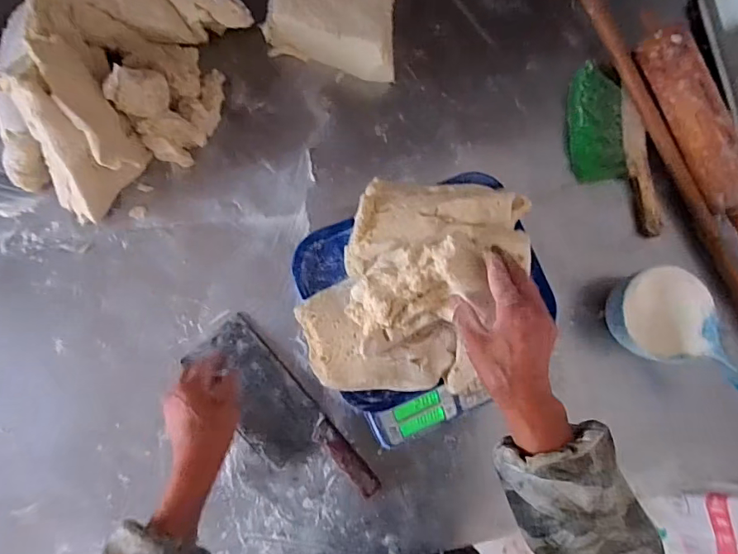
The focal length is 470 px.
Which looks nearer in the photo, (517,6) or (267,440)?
(267,440)

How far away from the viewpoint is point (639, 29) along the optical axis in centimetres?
69.3

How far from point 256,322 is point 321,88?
14.57 inches

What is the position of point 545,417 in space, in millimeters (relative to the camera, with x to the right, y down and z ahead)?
(155, 124, 413)

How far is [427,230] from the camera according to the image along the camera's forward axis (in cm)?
53.3

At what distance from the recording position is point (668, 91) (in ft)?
2.237

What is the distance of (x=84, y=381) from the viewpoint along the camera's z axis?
0.630 metres

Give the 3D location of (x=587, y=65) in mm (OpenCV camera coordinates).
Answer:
(334, -323, 717)

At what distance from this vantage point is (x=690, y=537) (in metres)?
0.914

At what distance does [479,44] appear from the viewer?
73.3 cm

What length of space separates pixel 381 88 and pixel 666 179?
1.483 ft

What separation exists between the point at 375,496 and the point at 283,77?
24.84 inches

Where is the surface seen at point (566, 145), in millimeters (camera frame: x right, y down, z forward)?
(309, -206, 733)

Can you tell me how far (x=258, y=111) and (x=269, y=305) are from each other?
0.295 m

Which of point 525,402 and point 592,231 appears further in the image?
point 592,231

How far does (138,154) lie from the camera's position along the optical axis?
0.646 metres

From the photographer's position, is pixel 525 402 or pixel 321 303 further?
pixel 321 303

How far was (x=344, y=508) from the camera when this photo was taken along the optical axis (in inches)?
25.60

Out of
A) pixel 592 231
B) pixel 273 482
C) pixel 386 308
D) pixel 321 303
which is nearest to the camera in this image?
pixel 386 308

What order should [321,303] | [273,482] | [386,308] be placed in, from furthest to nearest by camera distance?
[273,482] → [321,303] → [386,308]

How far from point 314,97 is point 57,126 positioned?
342 mm

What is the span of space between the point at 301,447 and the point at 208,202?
37.4 cm

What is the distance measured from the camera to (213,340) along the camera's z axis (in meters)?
0.657
